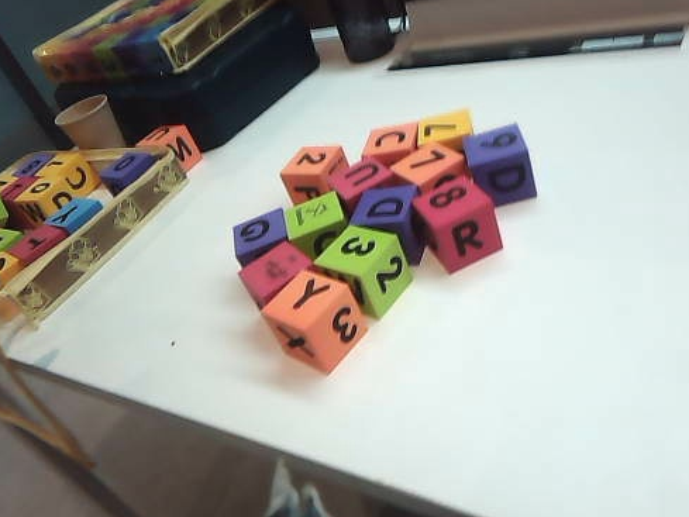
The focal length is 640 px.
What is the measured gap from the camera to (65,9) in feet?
10.127

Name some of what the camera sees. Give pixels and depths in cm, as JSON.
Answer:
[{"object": "tray", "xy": [96, 240], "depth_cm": 72.4}]

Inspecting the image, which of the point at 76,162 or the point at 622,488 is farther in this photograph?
the point at 76,162

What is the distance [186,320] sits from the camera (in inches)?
23.49

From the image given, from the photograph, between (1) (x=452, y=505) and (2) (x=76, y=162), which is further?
(2) (x=76, y=162)

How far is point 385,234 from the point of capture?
1.659 ft

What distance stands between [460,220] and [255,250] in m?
0.179

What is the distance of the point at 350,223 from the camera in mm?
537

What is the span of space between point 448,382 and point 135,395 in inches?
10.52

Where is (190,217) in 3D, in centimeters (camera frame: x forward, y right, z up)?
(75.0, -17.9, 4.8)

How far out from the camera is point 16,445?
66.01 inches

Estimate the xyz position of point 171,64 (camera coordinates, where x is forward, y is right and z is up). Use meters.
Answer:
(0.875, -0.234, 0.263)

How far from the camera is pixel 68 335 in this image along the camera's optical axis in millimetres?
643

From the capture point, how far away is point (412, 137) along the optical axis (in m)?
0.613

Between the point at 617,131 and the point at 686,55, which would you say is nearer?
the point at 617,131

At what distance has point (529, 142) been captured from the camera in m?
0.628

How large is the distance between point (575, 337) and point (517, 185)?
16.8 cm

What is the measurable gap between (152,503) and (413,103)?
105.1 cm
